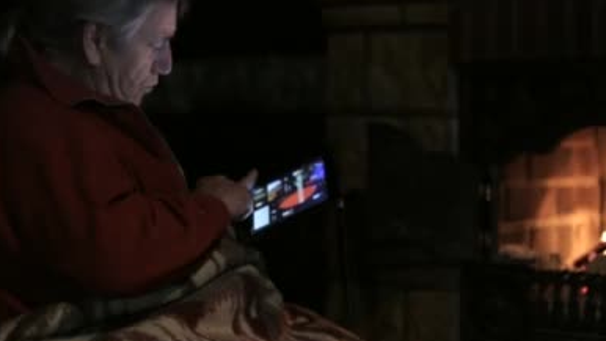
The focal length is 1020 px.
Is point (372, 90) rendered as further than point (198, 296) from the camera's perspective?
Yes

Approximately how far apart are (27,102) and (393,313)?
6.02 feet

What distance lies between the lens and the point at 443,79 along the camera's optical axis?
268 centimetres

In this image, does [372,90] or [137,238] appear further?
[372,90]

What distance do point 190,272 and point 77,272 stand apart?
13 cm

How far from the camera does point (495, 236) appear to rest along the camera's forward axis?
2727 mm

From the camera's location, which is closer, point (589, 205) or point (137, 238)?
point (137, 238)

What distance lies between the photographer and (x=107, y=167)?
109 cm

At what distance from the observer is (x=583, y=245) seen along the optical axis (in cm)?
278

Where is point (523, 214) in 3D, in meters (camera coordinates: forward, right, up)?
(2.79, 0.61, -0.12)

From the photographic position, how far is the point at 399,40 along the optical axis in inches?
107

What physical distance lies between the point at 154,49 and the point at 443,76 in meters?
1.52

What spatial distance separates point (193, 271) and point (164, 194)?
0.30ft

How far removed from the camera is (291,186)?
1893 mm

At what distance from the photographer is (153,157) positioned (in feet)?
3.85

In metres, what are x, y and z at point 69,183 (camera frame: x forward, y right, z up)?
(1.07, -0.24, -0.01)

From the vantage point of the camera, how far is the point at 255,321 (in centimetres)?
118

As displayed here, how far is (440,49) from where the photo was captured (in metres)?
2.67

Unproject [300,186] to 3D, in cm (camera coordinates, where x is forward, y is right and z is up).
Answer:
(192, 0, -3)

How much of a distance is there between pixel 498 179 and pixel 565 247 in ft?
0.93

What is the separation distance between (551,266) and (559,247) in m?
0.10
